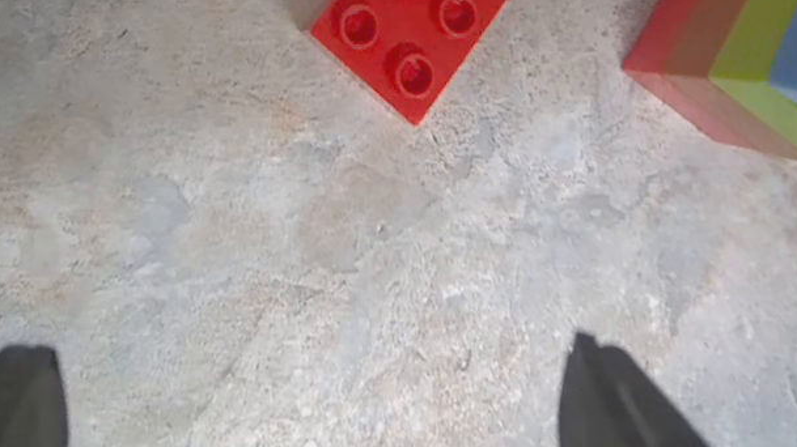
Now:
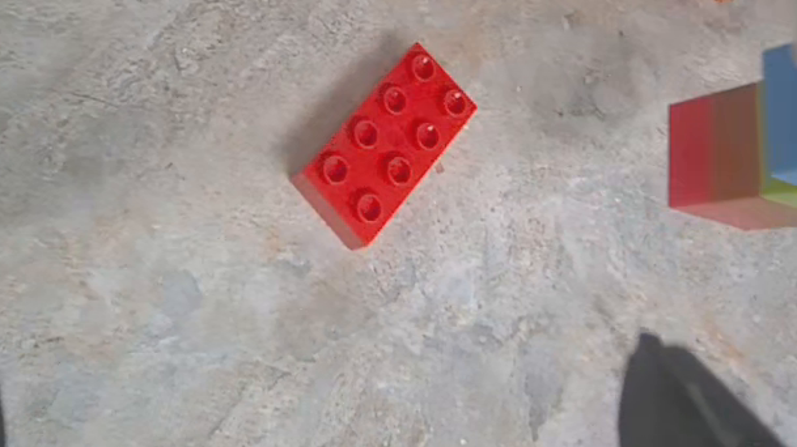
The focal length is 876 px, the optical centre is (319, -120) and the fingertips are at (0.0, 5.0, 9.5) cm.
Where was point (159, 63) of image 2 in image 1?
out of view
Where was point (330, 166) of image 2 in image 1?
[350, 21]
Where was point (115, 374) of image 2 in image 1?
[80, 321]
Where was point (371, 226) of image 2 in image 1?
[417, 99]
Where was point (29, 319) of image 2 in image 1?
out of view
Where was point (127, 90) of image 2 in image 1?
out of view
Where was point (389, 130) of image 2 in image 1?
out of view
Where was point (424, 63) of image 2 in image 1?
out of view
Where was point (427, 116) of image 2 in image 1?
out of view
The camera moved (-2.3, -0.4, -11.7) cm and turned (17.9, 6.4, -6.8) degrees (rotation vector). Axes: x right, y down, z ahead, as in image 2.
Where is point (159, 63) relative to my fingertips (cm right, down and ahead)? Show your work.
Match in image 1: out of view, so can't triangulate
Depth by eye ≈ 30.5 cm
Right of the camera ≈ -5.6 cm
Down from the camera ≈ 6.0 cm
From the fingertips = (right, down, depth) − fingertips = (-5.6, 6.0, 30.5) − (0.0, 5.0, 9.5) = (-5.6, 1.0, 21.0) cm
Between the fingers? no
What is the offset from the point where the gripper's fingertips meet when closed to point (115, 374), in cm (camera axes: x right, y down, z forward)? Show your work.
Match in image 1: (80, 321)
Lens distortion: small
With the camera's turn undone = (80, 321) rotated by (-17.9, -6.4, 6.8) degrees = (-194, 728)
Shift in y = 728 − 374 = 354 px
Pixels from centre = 728 − (-120) = 848 px
Depth = (focal length × move down − pixels from centre × move ahead) / shift = (876 × (-0.4) − 848 × (-11.7)) / 354 = (-350.4 − (-9921.6)) / 354 = 9571.2 / 354 = 27.0 cm
Right of the camera ≈ -6.2 cm
Down from the camera ≈ 14.2 cm
From the fingertips = (right, down, depth) − fingertips = (-6.2, 14.2, 27.0) − (0.0, 5.0, 9.5) = (-6.2, 9.2, 17.5) cm
Between the fingers? no
